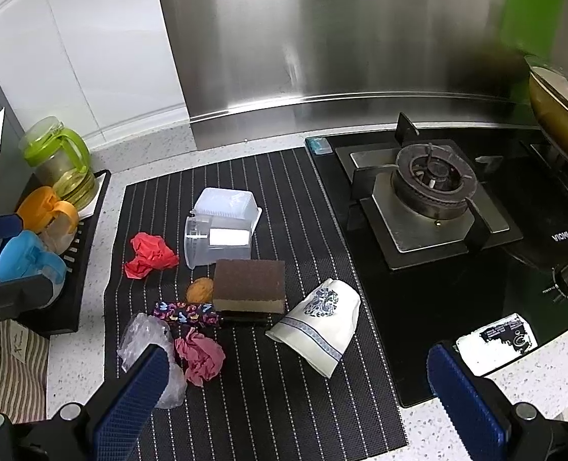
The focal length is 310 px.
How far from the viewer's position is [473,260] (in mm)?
331

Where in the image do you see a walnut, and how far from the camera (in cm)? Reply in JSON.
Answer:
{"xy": [200, 291], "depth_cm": 31.9}

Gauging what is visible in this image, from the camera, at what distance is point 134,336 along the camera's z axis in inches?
11.16

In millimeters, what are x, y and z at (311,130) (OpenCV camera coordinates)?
(46, -174, 517)

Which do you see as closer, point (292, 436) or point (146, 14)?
point (292, 436)

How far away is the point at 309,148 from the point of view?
18.91 inches

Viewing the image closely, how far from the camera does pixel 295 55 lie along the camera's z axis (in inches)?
16.46

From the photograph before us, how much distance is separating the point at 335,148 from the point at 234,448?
1.399ft

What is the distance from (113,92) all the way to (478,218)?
0.53 metres

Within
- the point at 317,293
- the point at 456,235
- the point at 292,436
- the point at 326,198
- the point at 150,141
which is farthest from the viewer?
the point at 150,141

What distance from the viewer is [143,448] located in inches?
9.09

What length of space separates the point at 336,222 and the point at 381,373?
19.3cm

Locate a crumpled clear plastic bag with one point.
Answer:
(142, 337)

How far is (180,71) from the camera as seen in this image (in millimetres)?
403

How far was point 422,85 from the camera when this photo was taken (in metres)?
0.48

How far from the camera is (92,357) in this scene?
294 millimetres

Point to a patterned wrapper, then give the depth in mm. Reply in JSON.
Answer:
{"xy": [186, 314], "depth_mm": 299}

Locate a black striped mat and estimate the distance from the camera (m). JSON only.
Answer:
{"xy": [266, 427], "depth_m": 0.245}

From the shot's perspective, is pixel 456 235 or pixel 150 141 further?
pixel 150 141

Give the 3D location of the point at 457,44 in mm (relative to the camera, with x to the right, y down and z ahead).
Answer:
(296, -338, 414)

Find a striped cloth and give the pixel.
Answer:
[8,367]

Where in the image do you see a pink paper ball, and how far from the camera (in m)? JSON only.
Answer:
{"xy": [200, 357], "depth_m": 0.259}

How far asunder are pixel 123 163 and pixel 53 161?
0.431 feet
